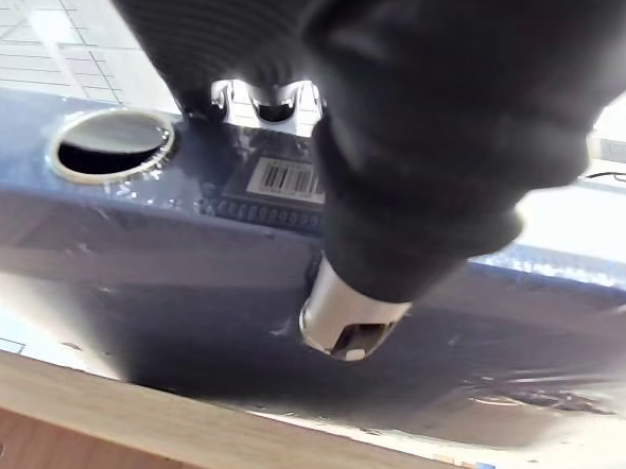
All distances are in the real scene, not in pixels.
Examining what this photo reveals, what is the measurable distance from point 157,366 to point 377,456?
0.435ft

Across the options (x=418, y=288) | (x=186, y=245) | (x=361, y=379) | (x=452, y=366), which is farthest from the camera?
(x=361, y=379)

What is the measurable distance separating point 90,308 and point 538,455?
26.6cm

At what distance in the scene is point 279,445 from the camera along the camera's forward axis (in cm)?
10.9

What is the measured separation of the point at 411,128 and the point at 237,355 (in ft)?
0.463

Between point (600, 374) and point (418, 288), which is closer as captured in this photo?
point (418, 288)

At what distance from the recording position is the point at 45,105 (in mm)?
114

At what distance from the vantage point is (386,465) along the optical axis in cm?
11.4

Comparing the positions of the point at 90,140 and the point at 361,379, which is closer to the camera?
the point at 90,140

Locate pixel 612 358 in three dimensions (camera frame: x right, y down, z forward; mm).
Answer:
(93, 38, 95)

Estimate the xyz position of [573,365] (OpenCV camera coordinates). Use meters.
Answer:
(0.088, 0.044, 0.105)

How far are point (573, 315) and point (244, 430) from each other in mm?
112

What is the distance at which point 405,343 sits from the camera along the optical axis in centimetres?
11.9

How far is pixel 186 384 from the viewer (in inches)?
7.94

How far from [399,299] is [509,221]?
0.030 meters

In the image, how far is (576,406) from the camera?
14.2 cm

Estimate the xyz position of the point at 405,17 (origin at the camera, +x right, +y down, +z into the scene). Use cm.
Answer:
(1.1, -2.5, 3.8)

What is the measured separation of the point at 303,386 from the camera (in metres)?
0.171

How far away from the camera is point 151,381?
0.208 meters

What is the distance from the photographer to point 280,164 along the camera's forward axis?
0.339 ft

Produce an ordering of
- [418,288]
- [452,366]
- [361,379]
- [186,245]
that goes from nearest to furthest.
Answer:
[418,288]
[186,245]
[452,366]
[361,379]

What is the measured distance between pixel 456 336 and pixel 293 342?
6.4 centimetres
